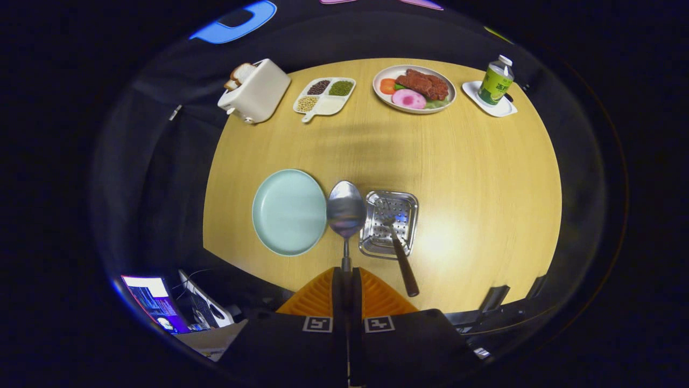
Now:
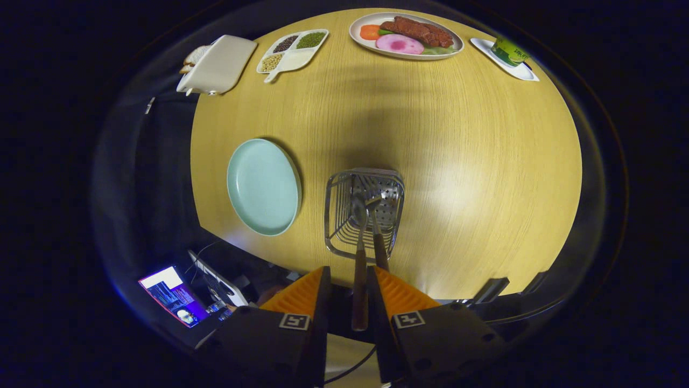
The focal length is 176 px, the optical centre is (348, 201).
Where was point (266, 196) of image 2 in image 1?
[290, 221]
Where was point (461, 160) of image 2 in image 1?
[452, 191]
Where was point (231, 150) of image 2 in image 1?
[260, 177]
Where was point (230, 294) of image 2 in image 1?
[220, 317]
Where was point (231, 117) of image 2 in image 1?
[264, 148]
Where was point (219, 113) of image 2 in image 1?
[251, 143]
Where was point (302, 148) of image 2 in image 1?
[330, 183]
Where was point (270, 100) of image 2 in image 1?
[304, 140]
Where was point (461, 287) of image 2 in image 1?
[466, 298]
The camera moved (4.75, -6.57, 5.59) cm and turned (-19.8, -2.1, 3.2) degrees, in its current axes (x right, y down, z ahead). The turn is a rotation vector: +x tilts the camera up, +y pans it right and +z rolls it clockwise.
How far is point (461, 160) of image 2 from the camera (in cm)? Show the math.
Same point in image 1: (452, 191)
Lens distortion: too large to triangulate
Estimated depth ≈ 20.5 cm
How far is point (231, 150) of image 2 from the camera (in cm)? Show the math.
Same point in image 1: (260, 177)
Lens distortion: too large to triangulate
Estimated depth ≈ 33.8 cm
